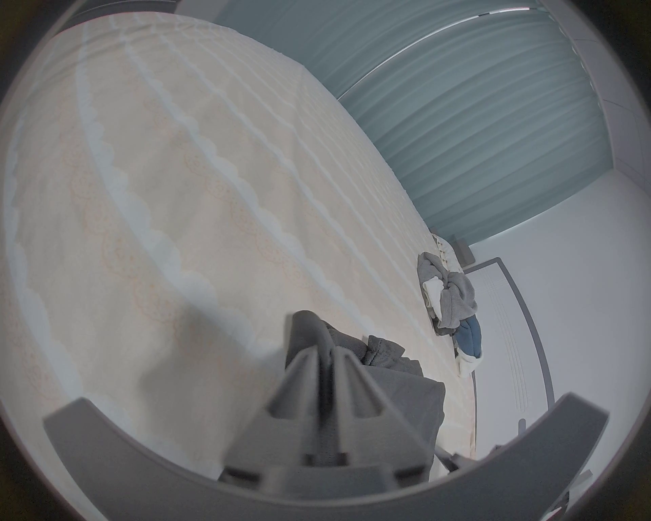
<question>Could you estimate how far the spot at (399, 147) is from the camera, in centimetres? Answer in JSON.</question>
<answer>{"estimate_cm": 111.9}</answer>
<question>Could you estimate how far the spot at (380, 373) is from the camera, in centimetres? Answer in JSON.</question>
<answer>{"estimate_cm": 12.8}</answer>
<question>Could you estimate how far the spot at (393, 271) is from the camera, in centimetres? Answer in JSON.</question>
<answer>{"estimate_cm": 29.1}</answer>
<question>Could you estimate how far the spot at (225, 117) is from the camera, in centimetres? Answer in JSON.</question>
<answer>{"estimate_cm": 13.7}</answer>
